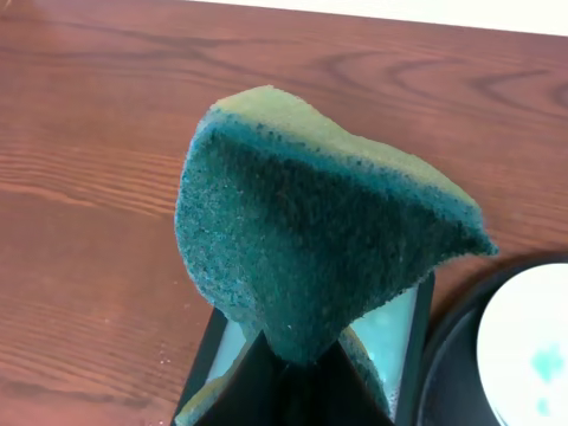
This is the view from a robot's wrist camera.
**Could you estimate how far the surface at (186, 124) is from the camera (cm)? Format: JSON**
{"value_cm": 48.6}

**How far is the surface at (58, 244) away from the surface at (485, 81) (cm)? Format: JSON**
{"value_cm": 54.5}

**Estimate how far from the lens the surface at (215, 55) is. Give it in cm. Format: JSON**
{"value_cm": 53.1}

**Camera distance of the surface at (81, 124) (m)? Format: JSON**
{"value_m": 0.502}

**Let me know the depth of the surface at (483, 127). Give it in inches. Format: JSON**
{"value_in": 17.6}

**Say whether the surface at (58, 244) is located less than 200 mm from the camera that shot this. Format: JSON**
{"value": false}

